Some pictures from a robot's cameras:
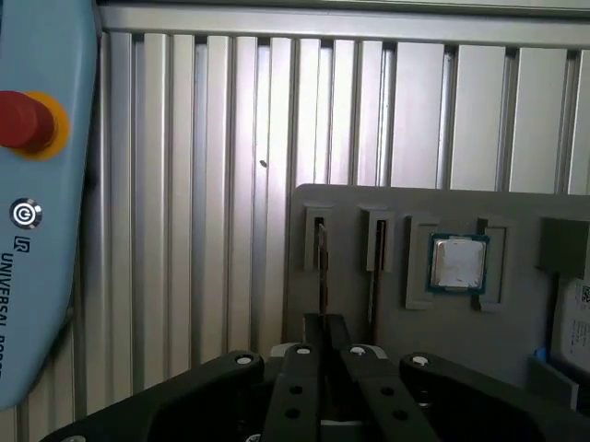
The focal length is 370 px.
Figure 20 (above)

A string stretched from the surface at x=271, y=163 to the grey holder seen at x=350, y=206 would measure 6 cm.
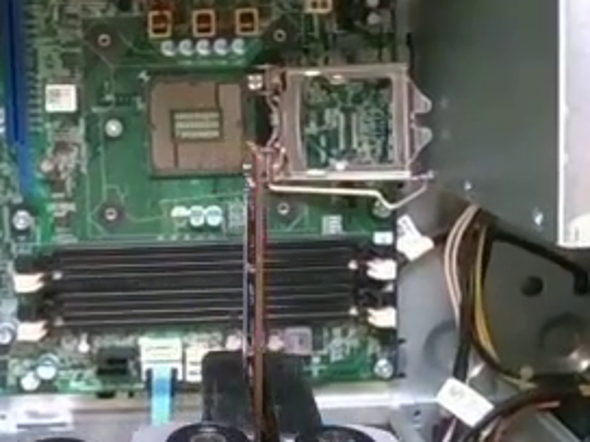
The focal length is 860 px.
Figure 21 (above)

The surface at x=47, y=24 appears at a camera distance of 35 cm.
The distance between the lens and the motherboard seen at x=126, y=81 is 36 cm.
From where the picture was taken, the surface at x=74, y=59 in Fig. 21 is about 36 cm away.
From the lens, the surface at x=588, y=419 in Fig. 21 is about 34 cm away.
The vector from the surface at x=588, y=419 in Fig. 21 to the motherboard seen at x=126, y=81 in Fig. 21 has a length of 23 cm.
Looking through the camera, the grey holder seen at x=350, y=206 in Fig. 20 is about 23 cm away.
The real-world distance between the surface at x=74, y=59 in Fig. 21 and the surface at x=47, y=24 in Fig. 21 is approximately 2 cm.
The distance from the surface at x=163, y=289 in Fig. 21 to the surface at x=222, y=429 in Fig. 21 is 25 cm.
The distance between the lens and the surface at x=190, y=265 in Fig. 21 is 37 cm.
